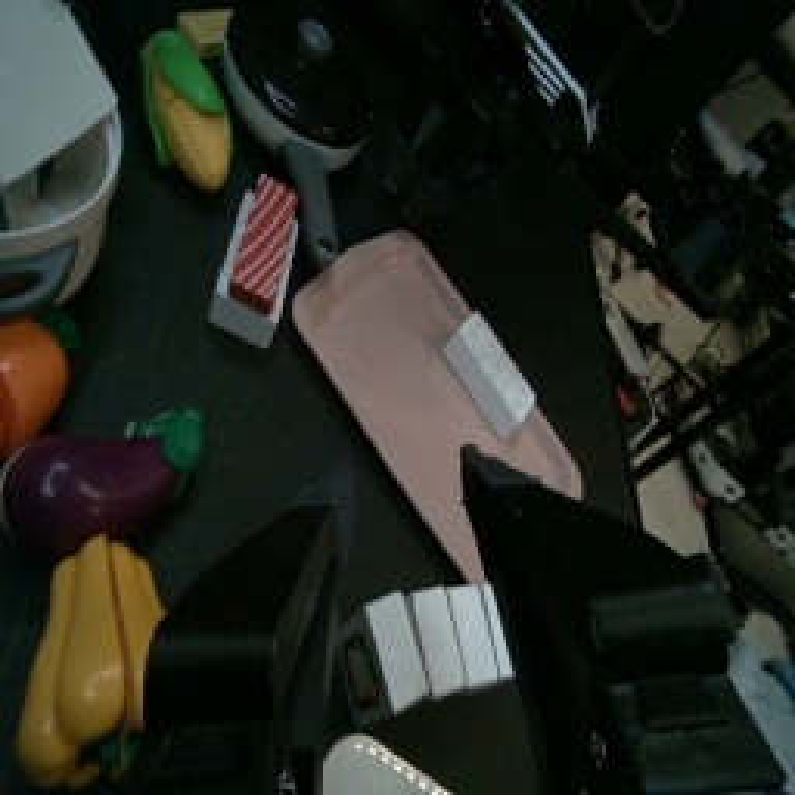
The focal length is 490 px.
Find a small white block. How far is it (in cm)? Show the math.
Location: (492, 380)
Edge pixels: (467, 390), (511, 360)
Apparent span = √((511 - 467)² + (390 - 360)²) = 53 px
True span ≈ 3.8 cm
Distance = focal length × true span / apparent span = 490 × 3.8 / 53 = 35.1 cm
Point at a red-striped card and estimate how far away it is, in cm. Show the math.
Location: (262, 253)
Edge pixels: (250, 305), (280, 185)
Apparent span = √((280 - 250)² + (305 - 185)²) = 124 px
True span ≈ 7.9 cm
Distance = focal length × true span / apparent span = 490 × 7.9 / 124 = 31.2 cm
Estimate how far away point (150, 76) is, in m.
0.306
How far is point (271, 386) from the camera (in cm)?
28.6
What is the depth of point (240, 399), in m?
0.273
